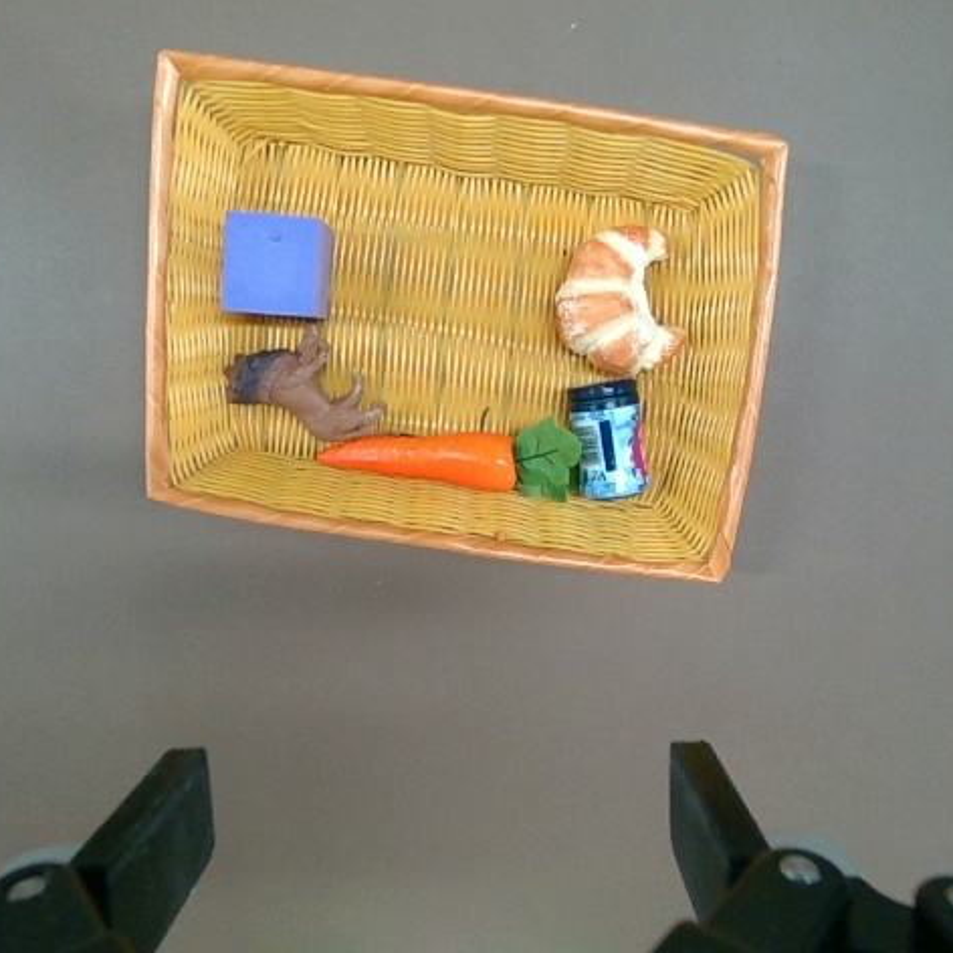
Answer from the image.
Question: Please state the horizontal and vertical adjustment that aligns the gripper's axis with the small can. Answer in cm. No need to be exact.
Answer: 9 right and 6 up

Question: Can you tell me the distance from the gripper's fingers to the orange carrot? Answer in cm. No need to be exact.
Answer: 38

Question: Report the distance the small can lies ahead of the fingertips along the gripper's heading. Answer in cm. No need to be exact.
Answer: 37

